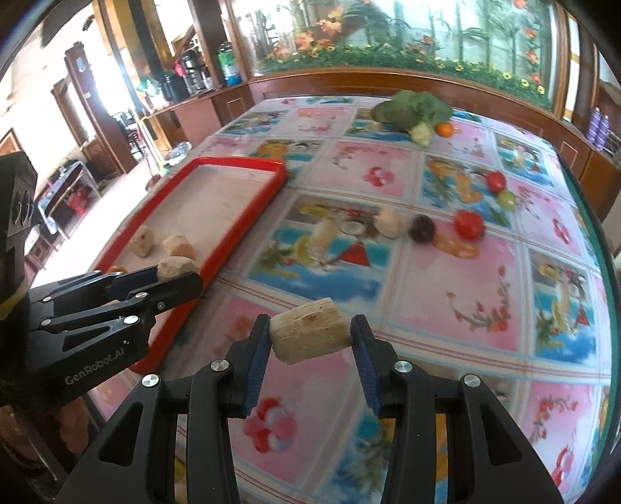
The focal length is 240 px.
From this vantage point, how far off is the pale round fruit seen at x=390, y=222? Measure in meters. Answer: 0.211 meters
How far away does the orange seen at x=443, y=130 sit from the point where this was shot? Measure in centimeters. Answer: 32.1 centimeters
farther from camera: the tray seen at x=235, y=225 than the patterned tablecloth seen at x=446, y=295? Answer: yep
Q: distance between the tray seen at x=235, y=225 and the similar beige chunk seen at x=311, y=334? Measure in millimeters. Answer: 164 millimeters
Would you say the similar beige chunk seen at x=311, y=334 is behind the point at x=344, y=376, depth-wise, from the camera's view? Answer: nope
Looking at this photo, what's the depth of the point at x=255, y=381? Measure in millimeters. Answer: 77 millimeters
